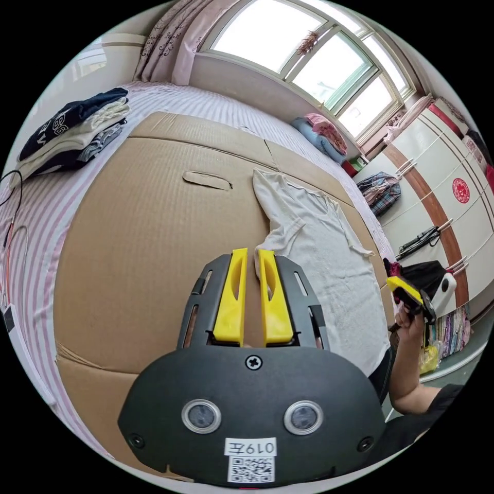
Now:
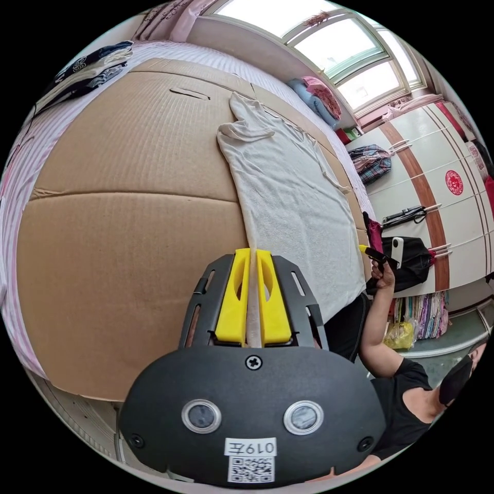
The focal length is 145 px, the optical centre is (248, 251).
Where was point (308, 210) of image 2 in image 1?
[341, 311]
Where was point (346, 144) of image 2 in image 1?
[354, 178]
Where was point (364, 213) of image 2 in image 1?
[384, 259]
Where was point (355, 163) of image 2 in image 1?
[366, 196]
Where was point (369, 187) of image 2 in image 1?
[382, 218]
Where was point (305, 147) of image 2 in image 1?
[330, 220]
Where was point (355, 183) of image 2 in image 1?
[372, 225]
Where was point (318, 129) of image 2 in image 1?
[332, 178]
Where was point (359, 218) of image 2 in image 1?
[382, 273]
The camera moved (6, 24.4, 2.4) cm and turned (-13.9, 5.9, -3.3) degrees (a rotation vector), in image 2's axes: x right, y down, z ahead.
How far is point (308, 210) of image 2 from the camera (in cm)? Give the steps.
In image 1: (341, 311)
Lens distortion: too large to triangulate
Depth ≈ 44.4 cm
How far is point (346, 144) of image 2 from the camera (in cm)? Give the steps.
In image 1: (354, 178)
Lens distortion: too large to triangulate
Depth ≈ 229.4 cm
